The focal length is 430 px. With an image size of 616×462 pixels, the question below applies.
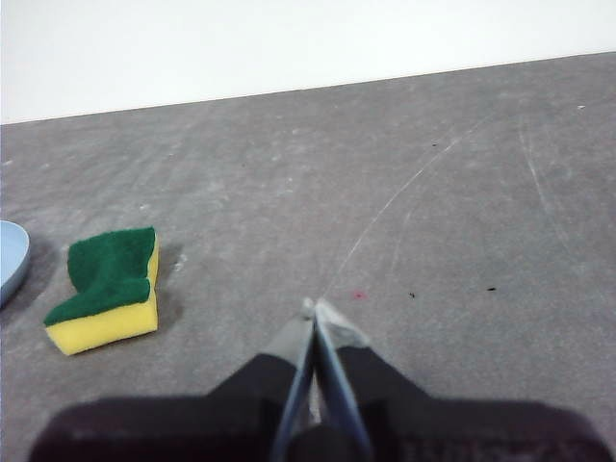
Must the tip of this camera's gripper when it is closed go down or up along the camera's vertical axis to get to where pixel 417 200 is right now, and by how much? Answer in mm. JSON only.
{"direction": "up", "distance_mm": 53}

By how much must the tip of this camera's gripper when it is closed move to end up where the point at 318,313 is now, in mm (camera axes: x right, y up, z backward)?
(1, 3, 13)

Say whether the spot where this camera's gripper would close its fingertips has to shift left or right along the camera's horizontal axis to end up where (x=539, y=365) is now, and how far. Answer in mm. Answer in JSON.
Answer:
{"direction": "right", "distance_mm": 125}

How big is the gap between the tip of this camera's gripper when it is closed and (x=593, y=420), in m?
0.172

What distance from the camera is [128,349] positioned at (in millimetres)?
293

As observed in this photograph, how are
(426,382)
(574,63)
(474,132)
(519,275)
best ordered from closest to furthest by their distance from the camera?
(426,382)
(519,275)
(474,132)
(574,63)

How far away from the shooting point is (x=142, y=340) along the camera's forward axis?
29.8cm

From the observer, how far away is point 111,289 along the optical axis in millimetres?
296

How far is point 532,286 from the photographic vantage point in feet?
0.962

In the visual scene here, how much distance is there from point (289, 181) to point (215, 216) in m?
0.091

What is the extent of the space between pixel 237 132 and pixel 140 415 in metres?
0.589

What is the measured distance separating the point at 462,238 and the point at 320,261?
114mm

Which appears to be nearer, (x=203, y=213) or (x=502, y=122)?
(x=203, y=213)

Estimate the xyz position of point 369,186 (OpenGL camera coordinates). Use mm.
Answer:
(54, 44, -437)

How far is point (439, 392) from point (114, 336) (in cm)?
19.9

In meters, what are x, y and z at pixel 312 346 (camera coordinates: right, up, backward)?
(-0.001, -0.030, -0.111)

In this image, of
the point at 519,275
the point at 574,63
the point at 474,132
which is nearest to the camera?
the point at 519,275

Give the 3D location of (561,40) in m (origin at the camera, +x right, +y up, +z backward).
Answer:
(0.391, 0.301, -0.692)

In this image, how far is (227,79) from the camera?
75.0cm

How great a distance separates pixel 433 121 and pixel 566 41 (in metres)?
0.326

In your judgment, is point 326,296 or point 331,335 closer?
point 331,335

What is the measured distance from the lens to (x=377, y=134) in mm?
545

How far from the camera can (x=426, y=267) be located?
1.062 feet

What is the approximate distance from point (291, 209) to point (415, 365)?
0.210 meters

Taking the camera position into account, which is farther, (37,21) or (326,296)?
(37,21)

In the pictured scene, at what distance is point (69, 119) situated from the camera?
77.6cm

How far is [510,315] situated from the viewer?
0.905ft
